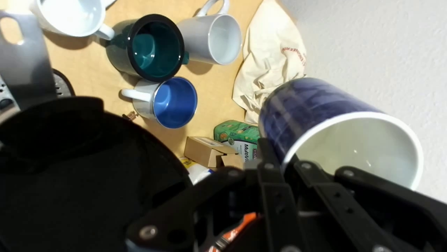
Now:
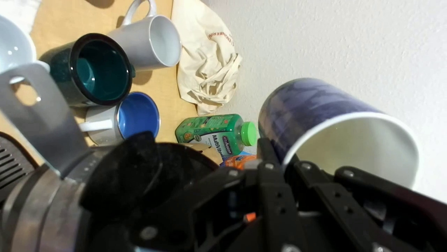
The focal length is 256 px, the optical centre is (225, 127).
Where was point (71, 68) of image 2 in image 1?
[128, 38]
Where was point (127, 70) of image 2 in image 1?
[179, 56]
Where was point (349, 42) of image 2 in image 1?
[437, 100]
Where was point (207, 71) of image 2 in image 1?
[265, 82]
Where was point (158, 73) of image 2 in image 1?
[218, 69]
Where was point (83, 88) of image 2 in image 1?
[133, 58]
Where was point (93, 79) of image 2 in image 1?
[152, 55]
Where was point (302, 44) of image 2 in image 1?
[380, 86]
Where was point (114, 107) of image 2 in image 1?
[157, 85]
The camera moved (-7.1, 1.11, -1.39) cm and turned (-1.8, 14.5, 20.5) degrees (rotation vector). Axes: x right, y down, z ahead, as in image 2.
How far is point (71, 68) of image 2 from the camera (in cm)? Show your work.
Match in image 1: (128, 38)
Lens distortion: small
With the camera's turn undone = (128, 38) rotated by (1.8, -14.5, -20.5) degrees = (11, 73)
Disparity in x = 11 - 71 = -60 px
Pixels from centre = 11 - 225 = -214 px
Depth = (focal length · move right - pixels from centre · move ahead) / disparity = (256 · (-7.1) - (-214) · (-1.39)) / (-60) = (-1817.6 - 297.46) / (-60) = -2115.06 / (-60) = 35.3 cm
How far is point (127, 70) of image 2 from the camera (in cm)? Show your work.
Match in image 1: (179, 56)
Lens distortion: small
With the camera's turn undone = (179, 56) rotated by (1.8, -14.5, -20.5) degrees = (81, 75)
Disparity in x = 81 - 127 = -46 px
Pixels from centre = 81 - 225 = -144 px
Depth = (focal length · move right - pixels from centre · move ahead) / disparity = (256 · (-7.1) - (-144) · (-1.39)) / (-46) = (-1817.6 - 200.16) / (-46) = -2017.76 / (-46) = 43.9 cm
